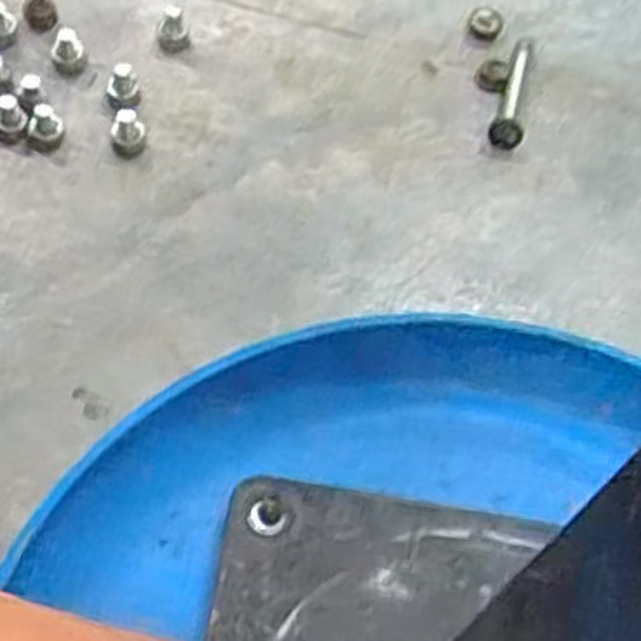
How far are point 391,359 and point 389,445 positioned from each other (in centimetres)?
2.9

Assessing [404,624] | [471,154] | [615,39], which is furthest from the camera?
[615,39]

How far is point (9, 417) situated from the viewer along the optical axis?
361 mm

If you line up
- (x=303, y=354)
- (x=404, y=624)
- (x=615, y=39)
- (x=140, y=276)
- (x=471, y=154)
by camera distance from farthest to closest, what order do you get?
(x=615, y=39)
(x=471, y=154)
(x=140, y=276)
(x=303, y=354)
(x=404, y=624)

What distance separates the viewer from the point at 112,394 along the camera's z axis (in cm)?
36.8

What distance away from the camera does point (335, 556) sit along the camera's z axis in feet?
1.05

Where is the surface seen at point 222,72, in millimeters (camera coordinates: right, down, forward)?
(-43, -108, 453)

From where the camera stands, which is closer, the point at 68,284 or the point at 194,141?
the point at 68,284

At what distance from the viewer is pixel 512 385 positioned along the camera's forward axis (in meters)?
0.36

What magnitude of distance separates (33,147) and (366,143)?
0.14 metres

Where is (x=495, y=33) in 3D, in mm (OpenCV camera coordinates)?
(78, -128, 474)

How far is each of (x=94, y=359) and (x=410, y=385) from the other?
0.11 meters

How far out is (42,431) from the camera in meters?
0.36

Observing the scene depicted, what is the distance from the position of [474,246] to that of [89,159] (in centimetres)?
15.8

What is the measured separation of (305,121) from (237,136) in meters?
0.03

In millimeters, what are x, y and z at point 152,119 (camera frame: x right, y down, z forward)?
(-70, -84, 432)

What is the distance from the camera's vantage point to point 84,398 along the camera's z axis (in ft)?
1.20

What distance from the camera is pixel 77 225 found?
1.316 feet

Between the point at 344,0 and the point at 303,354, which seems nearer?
the point at 303,354

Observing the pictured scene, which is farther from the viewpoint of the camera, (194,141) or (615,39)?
(615,39)

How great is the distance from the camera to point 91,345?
0.38m

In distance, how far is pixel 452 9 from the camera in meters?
0.48

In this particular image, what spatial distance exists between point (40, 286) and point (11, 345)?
0.03 meters
